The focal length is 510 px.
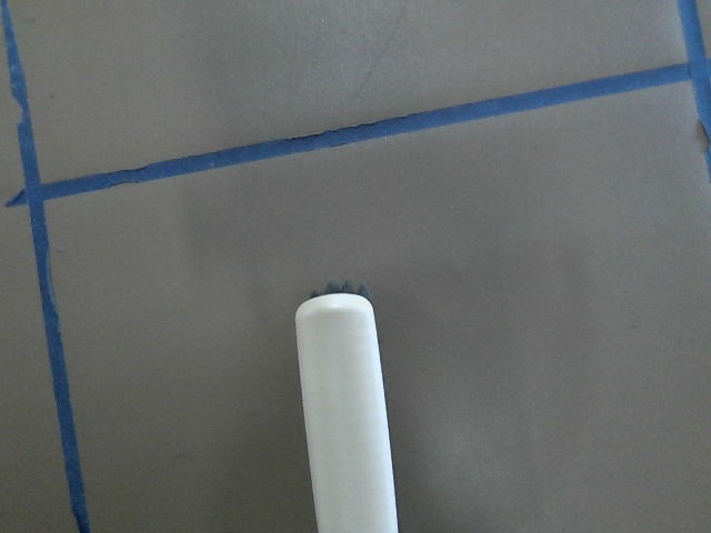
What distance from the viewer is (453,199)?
0.30 meters

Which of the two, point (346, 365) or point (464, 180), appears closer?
point (346, 365)

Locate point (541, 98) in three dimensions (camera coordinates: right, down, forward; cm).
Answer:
(10.8, -9.8, 30.1)

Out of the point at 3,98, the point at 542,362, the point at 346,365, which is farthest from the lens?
the point at 3,98

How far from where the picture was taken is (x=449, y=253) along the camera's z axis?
30.3cm

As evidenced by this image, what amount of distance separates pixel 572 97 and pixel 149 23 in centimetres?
25.9

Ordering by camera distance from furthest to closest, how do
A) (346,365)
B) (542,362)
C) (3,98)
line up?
(3,98), (542,362), (346,365)

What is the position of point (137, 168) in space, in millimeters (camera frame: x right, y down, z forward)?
(-135, -59, 315)

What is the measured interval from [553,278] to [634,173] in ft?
0.25

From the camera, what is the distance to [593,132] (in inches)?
11.76

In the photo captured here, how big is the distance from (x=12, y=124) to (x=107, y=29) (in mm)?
84

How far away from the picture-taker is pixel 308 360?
0.25 metres

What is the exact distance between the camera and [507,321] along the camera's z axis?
301 millimetres

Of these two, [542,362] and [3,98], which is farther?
[3,98]

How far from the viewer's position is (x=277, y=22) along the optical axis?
0.31 meters

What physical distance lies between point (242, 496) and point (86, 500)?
0.321 ft

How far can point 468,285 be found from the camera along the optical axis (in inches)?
11.89

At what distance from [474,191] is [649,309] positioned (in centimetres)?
12.1

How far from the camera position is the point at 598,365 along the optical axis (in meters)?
0.30

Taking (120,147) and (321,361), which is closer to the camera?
(321,361)

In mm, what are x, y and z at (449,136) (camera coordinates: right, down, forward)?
(55, -76, 304)

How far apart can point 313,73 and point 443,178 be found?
0.329 ft

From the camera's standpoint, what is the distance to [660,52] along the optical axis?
0.30m
